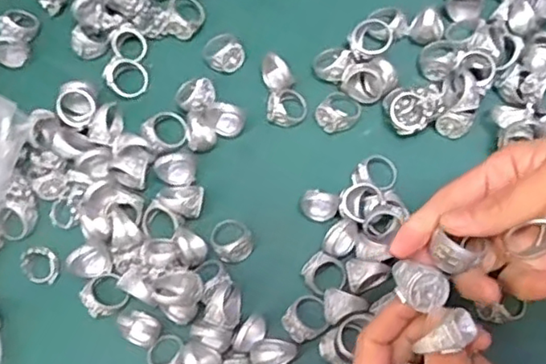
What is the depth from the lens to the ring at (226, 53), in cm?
43.6
